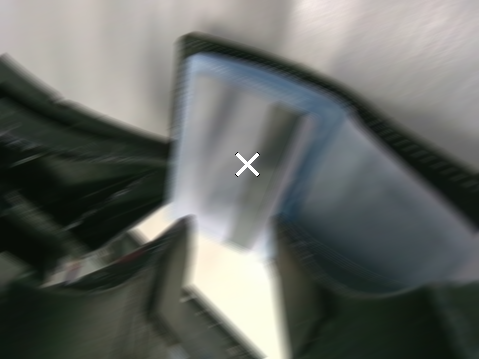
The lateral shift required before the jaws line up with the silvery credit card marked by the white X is 7 millimetres right.
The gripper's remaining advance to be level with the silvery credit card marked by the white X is 12 millimetres.
